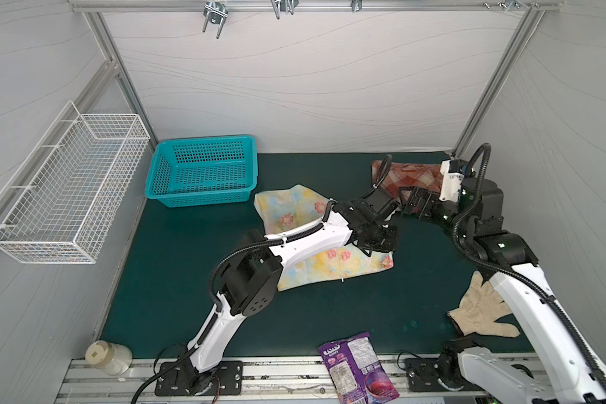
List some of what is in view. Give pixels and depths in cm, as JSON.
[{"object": "teal plastic basket", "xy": [219, 171], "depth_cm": 118.1}]
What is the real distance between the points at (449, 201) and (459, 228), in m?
0.110
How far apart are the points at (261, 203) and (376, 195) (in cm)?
47.2
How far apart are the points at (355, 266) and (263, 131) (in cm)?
60.1
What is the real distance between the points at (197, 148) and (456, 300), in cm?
97.7
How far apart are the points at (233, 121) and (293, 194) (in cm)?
34.6
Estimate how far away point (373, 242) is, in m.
0.752
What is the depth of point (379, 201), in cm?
69.9
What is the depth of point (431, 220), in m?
0.676
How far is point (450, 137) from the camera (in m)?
1.225
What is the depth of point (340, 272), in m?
0.920
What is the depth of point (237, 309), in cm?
53.2
